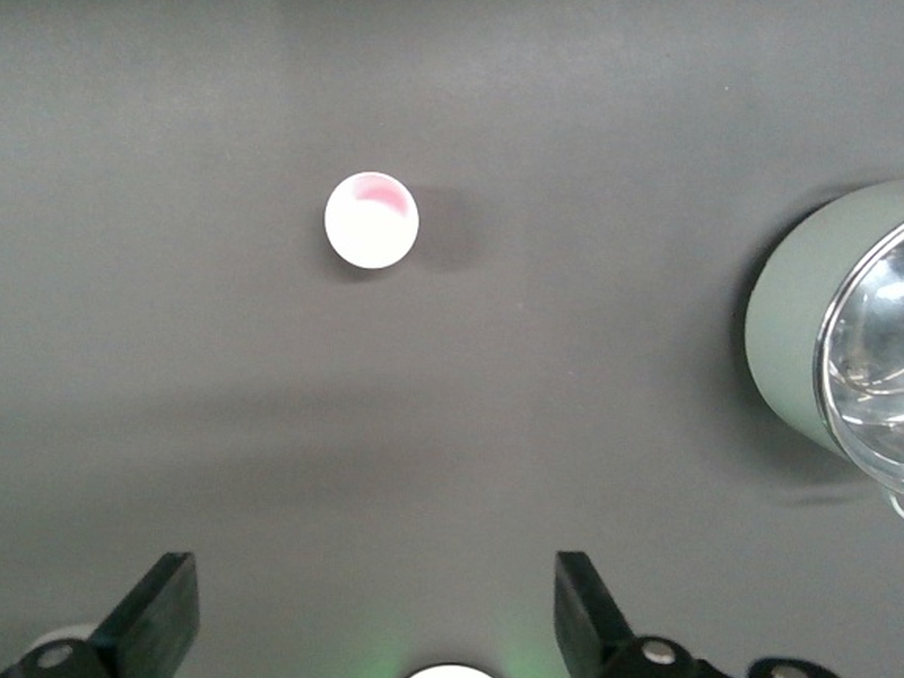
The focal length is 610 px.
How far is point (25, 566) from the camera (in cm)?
70.1
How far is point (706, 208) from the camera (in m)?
0.559
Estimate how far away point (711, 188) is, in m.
0.554
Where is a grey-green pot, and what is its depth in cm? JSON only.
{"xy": [802, 347], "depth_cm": 48.3}
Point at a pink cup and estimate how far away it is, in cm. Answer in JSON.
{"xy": [372, 221], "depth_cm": 54.1}
